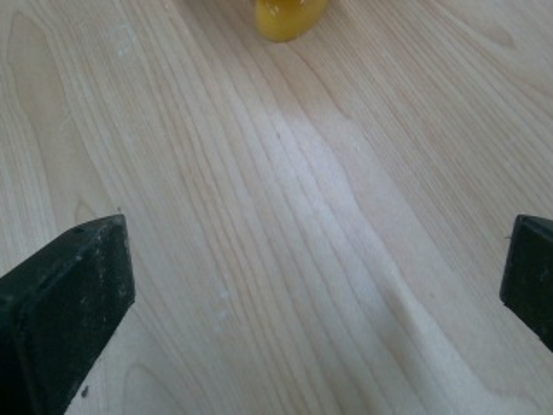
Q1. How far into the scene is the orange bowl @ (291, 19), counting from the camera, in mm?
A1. Around 182 mm.

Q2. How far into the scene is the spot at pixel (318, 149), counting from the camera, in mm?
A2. Around 172 mm.

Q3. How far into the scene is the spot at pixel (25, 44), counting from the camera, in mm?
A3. Around 204 mm.

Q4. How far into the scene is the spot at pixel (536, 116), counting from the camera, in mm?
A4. Around 171 mm.

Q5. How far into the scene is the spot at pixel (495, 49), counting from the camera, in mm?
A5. Around 185 mm.

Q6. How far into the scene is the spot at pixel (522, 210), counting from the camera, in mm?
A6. Around 157 mm.

